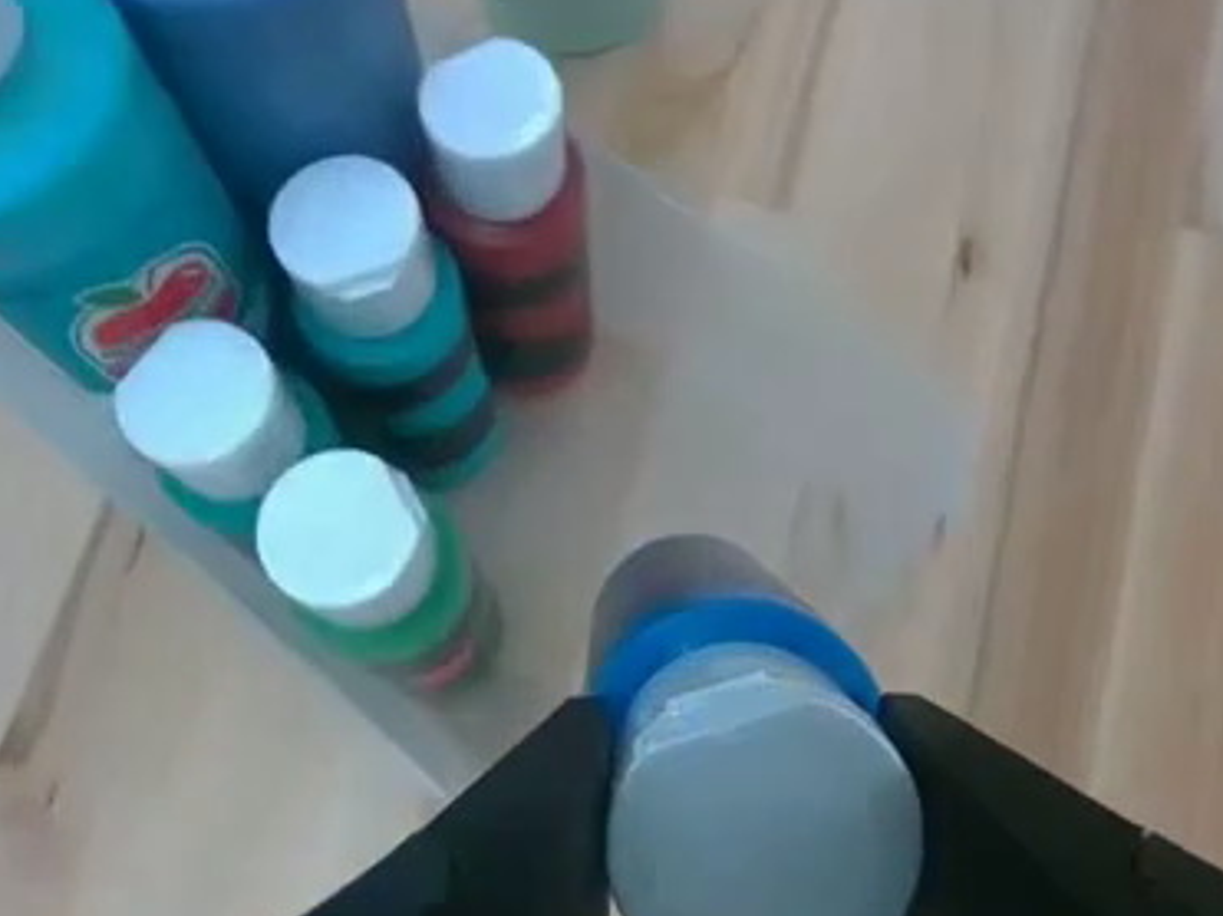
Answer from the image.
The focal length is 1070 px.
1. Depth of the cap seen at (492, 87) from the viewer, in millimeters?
197 mm.
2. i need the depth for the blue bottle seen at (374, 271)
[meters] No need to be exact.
0.19 m.
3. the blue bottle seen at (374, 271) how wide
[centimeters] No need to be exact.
3 cm.
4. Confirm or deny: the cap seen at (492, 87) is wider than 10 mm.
Yes.
